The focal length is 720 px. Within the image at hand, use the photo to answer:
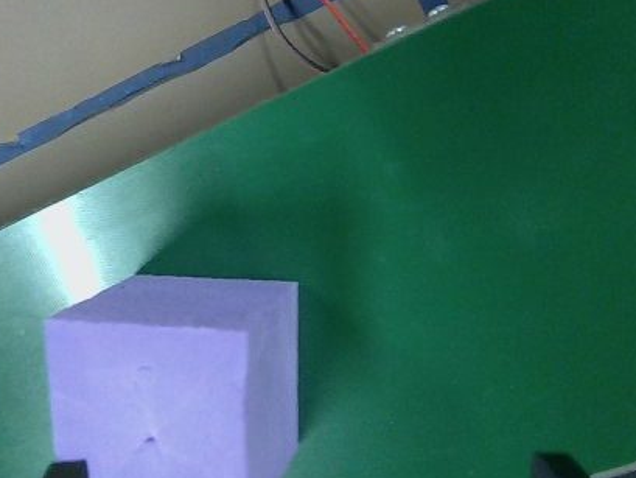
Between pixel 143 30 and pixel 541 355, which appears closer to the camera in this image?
pixel 541 355

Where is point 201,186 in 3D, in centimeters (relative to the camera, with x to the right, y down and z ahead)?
(-4.0, -1.8, 24.3)

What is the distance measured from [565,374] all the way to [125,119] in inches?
8.72

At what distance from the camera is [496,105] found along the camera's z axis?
0.225 m

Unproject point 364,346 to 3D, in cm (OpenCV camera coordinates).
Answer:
(1.5, 3.6, 24.5)

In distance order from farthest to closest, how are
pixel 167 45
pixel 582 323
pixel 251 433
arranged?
pixel 167 45 > pixel 582 323 > pixel 251 433

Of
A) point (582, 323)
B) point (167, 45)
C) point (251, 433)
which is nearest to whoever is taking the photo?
point (251, 433)

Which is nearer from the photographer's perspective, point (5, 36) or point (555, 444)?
point (555, 444)

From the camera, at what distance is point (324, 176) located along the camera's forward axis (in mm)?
237

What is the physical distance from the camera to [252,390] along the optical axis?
0.652 feet

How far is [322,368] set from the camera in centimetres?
24.8

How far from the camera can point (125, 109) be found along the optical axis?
33.6 centimetres

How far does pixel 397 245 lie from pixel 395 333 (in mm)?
30

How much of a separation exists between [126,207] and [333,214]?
0.073 meters

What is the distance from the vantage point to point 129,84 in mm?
334

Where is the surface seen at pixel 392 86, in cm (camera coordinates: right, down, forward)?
(2.3, -4.8, 22.8)

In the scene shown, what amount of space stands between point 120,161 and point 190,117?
42 mm

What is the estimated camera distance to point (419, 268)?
0.239m

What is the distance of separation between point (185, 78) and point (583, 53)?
180 mm

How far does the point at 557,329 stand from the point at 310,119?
10.3 centimetres

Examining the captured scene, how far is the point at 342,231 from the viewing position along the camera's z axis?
0.788ft

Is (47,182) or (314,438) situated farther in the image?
(47,182)

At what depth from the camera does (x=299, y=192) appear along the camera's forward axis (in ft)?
0.785
